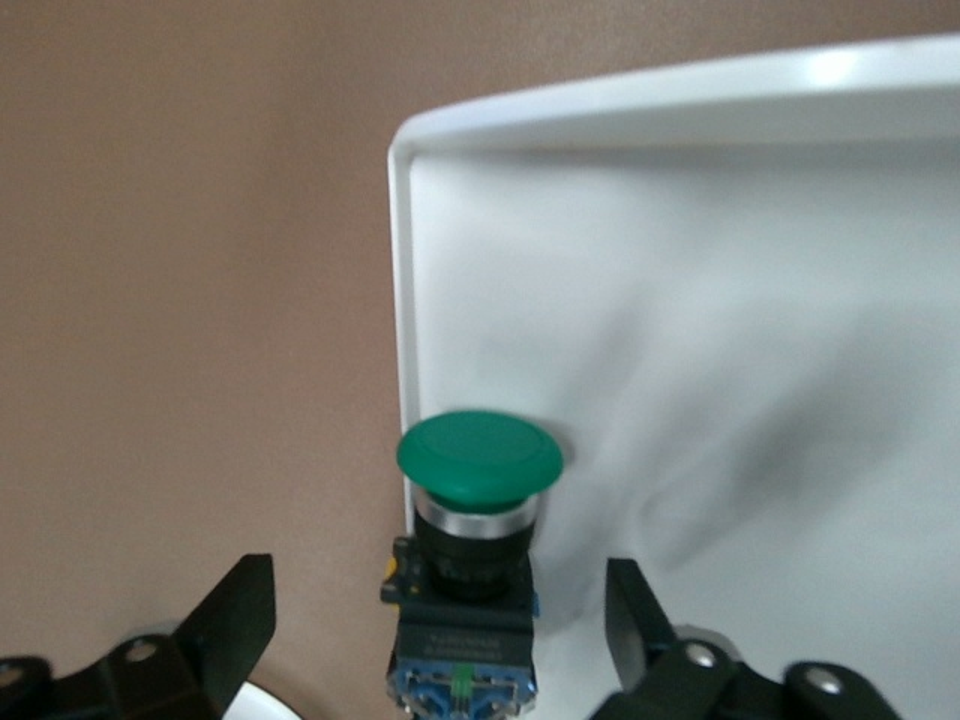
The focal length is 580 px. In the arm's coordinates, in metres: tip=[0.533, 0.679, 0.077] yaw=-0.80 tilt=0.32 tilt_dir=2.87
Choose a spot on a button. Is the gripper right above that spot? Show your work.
Button: at (477, 564)
Going straight down, the gripper lands at: (451, 563)
Error right in the image ~ 0.008 m
Error up in the image ~ 0.000 m
Image right, in the arm's axes = (cos(yaw), sin(yaw)) = (cos(-0.80), sin(-0.80)) = (0.697, -0.717)
Image up, in the arm's axes = (-sin(yaw), cos(yaw)) = (0.717, 0.697)
Move = error right * image right + error up * image up = 0.008 * (0.697, -0.717) + 0.000 * (0.717, 0.697) = (0.006, -0.006) m
Target = tip + move = (0.533, 0.679) + (0.006, -0.006) = (0.539, 0.673) m
Distance to move = sqrt(0.006**2 + (-0.006)**2) = 0.008 m
Lined up (within 0.02 m)? 0.008 < 0.02, so yes
